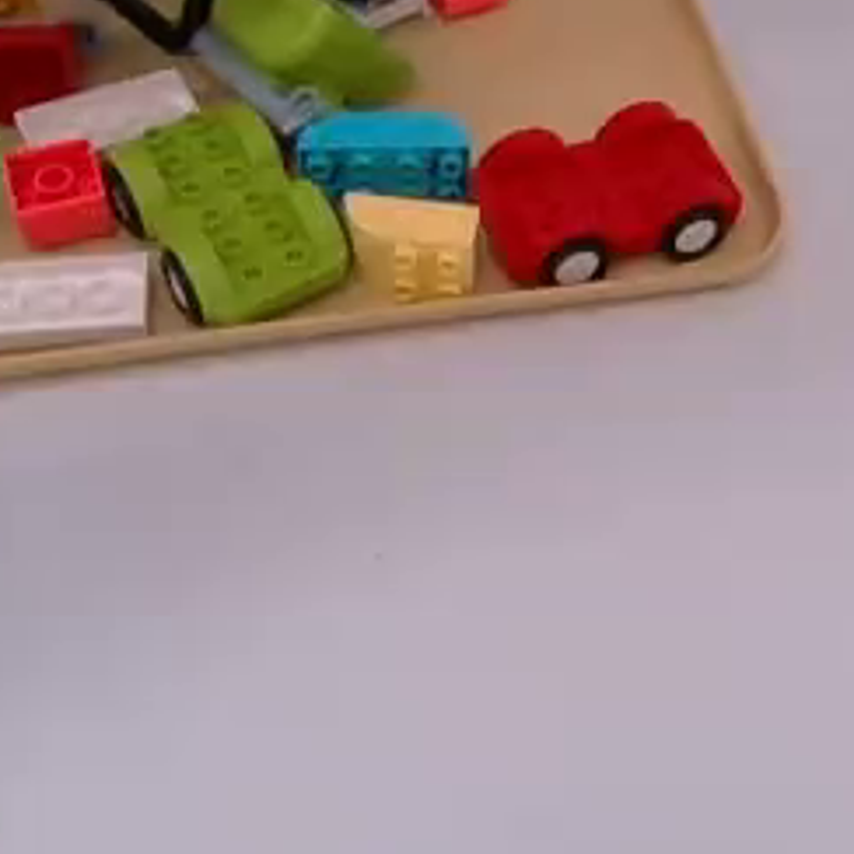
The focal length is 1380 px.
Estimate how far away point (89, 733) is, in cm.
39.1
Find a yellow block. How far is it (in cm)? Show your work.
Pixel: (414, 246)
Opposite edges: (355, 246), (474, 254)
Size in the image = √((474 − 355)² + (254 − 246)²) = 119 px
Actual size ≈ 4.3 cm
Distance from the camera = focal length × actual size ÷ size in the image = 1380 × 4.3 ÷ 119 = 49.9 cm
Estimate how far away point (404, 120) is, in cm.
51.5
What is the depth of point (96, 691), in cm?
40.0
